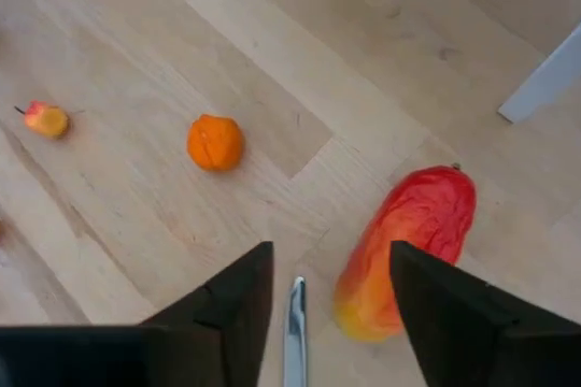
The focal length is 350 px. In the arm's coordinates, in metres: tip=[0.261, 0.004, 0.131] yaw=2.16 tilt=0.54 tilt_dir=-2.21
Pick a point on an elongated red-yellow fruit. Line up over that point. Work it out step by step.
Elongated red-yellow fruit: at (412, 213)
Where the gripper would land: (350, 249)
Offset right in the picture ≈ 0.035 m
Offset up in the picture ≈ 0.020 m
Picture right, in the arm's axes = (cos(yaw), sin(yaw)) = (cos(2.16), sin(2.16)) = (-0.556, 0.831)
Picture up, in the arm's axes = (-sin(yaw), cos(yaw)) = (-0.831, -0.556)
Move = offset right × picture right + offset up × picture up = 0.035 × (-0.556, 0.831) + 0.020 × (-0.831, -0.556) = (-0.036, 0.018) m
Goal = tip + move = (0.261, 0.004) + (-0.036, 0.018) = (0.225, 0.022) m
Length of the move = √((-0.036)² + 0.018²) = 0.040 m
Lined up already (within 0.02 m)? 0.040 ≥ 0.02, so no
